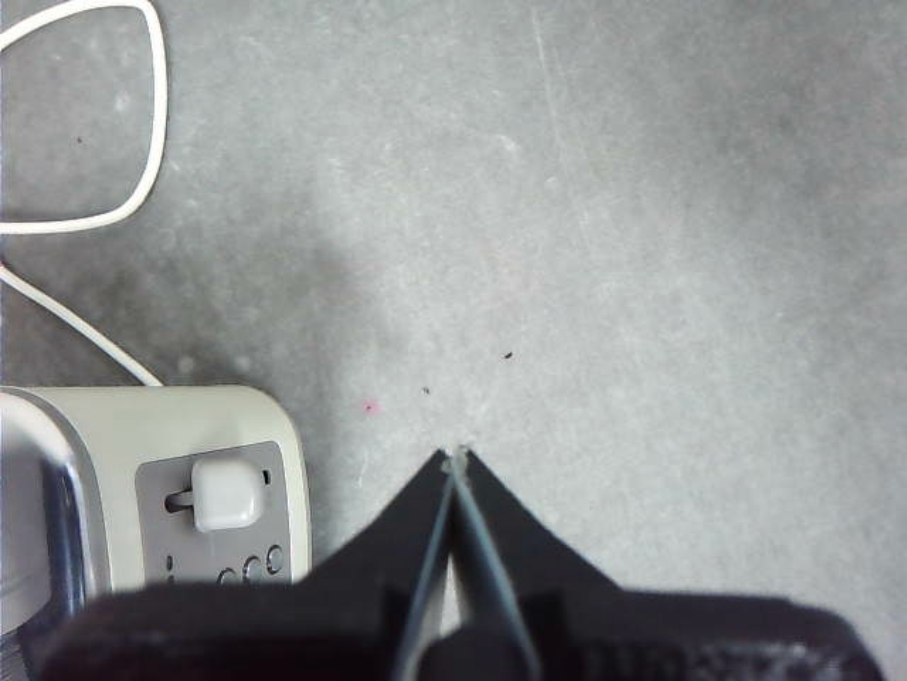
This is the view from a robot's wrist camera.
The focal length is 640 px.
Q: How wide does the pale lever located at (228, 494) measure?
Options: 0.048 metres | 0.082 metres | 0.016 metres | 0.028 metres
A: 0.028 metres
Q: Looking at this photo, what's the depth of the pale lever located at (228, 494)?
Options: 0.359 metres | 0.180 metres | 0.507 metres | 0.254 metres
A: 0.254 metres
